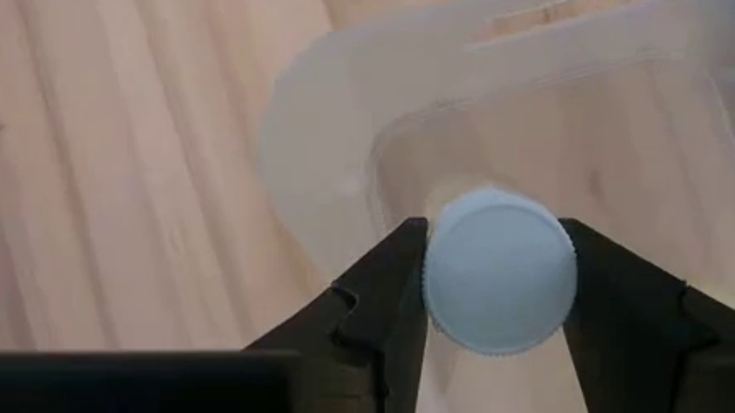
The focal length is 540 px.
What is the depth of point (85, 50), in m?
0.173
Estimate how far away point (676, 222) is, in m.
0.177
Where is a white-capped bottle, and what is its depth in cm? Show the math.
Pixel: (499, 268)
Endpoints: (500, 189), (500, 354)
Size in pixels = 354 - 189 = 165 px
Actual size ~ 2.8 cm
Distance from the camera = focal length * actual size / size in pixels = 540 * 2.8 / 165 = 9.2 cm
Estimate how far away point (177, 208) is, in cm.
17.1
